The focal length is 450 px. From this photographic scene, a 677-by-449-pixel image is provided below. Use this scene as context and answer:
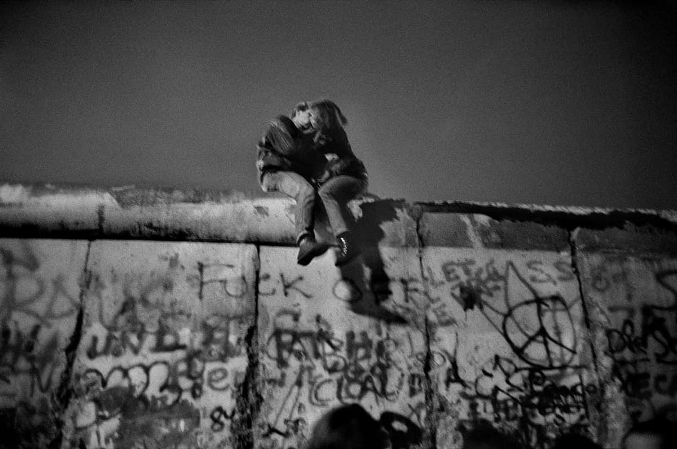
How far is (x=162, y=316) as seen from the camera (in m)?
3.59

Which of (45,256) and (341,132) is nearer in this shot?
(45,256)

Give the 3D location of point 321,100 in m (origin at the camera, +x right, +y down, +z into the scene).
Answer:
(-0.17, -1.20, 4.31)

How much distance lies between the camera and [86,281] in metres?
3.61

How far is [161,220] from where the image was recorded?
381cm

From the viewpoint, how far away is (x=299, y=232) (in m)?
3.57

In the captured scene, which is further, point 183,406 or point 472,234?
point 472,234

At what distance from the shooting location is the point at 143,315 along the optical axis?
3570mm

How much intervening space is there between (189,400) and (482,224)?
293cm

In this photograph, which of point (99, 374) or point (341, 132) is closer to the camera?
point (99, 374)

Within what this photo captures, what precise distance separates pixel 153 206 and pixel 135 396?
1.52 meters

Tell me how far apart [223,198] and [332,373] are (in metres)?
1.76

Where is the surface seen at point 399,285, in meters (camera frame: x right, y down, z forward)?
(0.53, 0.53, 3.92)

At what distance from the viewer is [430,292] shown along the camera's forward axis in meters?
3.93

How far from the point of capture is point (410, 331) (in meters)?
3.80

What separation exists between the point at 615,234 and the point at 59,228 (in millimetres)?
5032

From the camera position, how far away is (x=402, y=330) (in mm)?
3789

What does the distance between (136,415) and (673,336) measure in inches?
181

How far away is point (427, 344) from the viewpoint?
12.4 feet

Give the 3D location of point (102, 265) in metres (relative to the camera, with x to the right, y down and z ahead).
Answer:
(-1.94, 0.34, 3.66)

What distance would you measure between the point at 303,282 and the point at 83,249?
1846 mm
